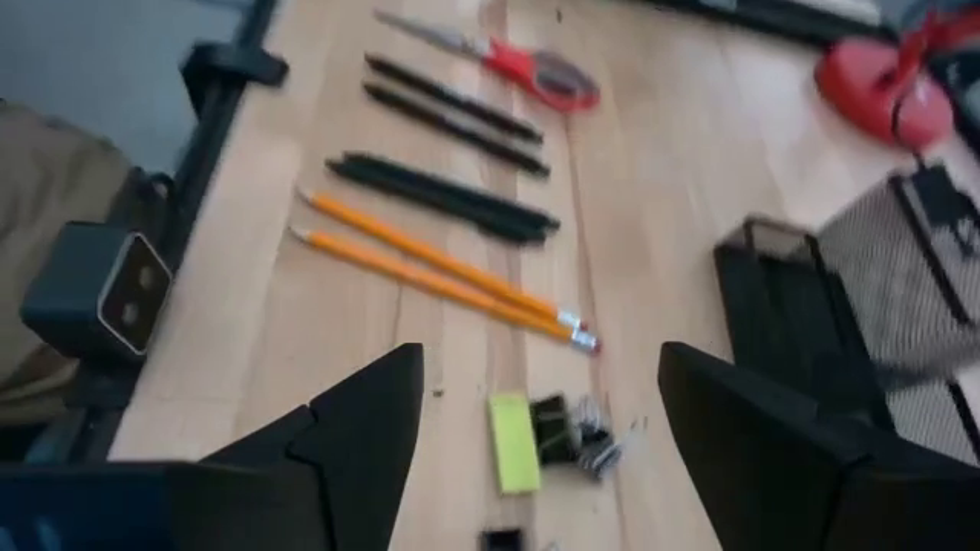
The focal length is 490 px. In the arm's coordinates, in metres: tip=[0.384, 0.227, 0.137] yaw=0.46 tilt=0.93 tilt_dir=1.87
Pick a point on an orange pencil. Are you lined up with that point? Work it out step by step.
Orange pencil: pixel (331, 207)
Going straight down, the gripper lands at: (446, 477)
Error right in the image ≈ -0.077 m
Error up in the image ≈ 0.148 m
Image right, in the arm's axes = (cos(yaw), sin(yaw)) = (cos(0.46), sin(0.46)) = (0.896, 0.444)
Image up, in the arm's axes = (-sin(yaw), cos(yaw)) = (-0.444, 0.896)
Move = error right × image right + error up × image up = -0.077 × (0.896, 0.444) + 0.148 × (-0.444, 0.896) = (-0.135, 0.098) m
New position = tip + move = (0.384, 0.227) + (-0.135, 0.098) = (0.249, 0.325) m
Distance to move = √((-0.135)² + 0.098²) = 0.167 m
Lined up (within 0.02 m)? 0.167 ≥ 0.02, so no
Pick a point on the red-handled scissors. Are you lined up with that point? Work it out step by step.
Red-handled scissors: pixel (542, 74)
Going straight down, the gripper lands at: (446, 477)
Error right in the image ≈ 0.061 m
Error up in the image ≈ 0.309 m
Image right, in the arm's axes = (cos(yaw), sin(yaw)) = (cos(0.46), sin(0.46)) = (0.896, 0.444)
Image up, in the arm's axes = (-sin(yaw), cos(yaw)) = (-0.444, 0.896)
Move = error right × image right + error up × image up = 0.061 × (0.896, 0.444) + 0.309 × (-0.444, 0.896) = (-0.083, 0.304) m
New position = tip + move = (0.384, 0.227) + (-0.083, 0.304) = (0.301, 0.531) m
Distance to move = √((-0.083)² + 0.304²) = 0.315 m
Lined up (within 0.02 m)? 0.315 ≥ 0.02, so no
